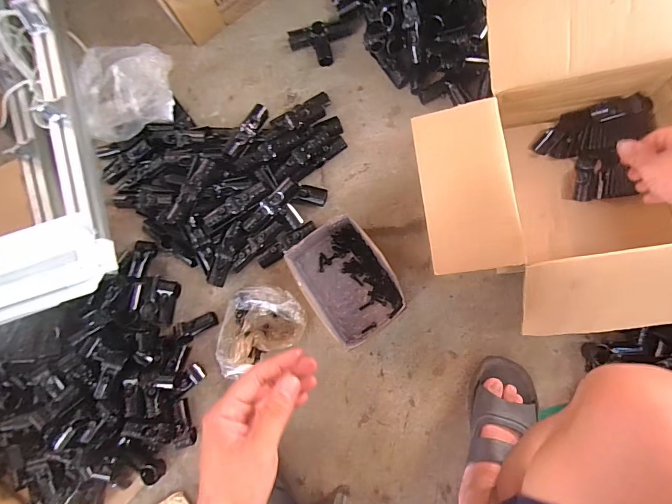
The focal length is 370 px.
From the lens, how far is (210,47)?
0.84 meters

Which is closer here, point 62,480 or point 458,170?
point 458,170

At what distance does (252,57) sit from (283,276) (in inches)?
19.08

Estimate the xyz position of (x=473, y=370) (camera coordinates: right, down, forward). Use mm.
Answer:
(247, 211, 646)

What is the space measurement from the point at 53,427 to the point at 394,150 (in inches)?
31.84

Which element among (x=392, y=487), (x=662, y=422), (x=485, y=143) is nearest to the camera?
(x=662, y=422)

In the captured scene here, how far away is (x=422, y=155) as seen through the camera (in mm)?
591

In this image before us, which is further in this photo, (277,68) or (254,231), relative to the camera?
(277,68)

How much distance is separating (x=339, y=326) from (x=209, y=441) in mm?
392

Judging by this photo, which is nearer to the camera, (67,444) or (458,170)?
(458,170)

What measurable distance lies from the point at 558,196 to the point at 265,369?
60.2 cm

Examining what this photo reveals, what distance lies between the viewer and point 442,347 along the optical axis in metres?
0.66

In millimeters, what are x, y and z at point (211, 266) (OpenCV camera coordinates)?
(-238, 28, 709)

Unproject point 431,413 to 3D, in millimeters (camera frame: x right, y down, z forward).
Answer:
(171, 288, 646)

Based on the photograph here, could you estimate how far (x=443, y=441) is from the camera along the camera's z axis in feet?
2.09

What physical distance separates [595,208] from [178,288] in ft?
2.60

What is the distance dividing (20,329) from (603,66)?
3.674 feet

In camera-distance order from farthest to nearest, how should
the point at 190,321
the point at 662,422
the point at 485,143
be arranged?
the point at 190,321 → the point at 485,143 → the point at 662,422

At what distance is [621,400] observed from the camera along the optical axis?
25.9 cm

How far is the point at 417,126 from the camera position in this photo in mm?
601

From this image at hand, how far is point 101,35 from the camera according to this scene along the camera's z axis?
2.872 ft

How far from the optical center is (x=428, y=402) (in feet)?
2.13

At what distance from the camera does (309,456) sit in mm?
669
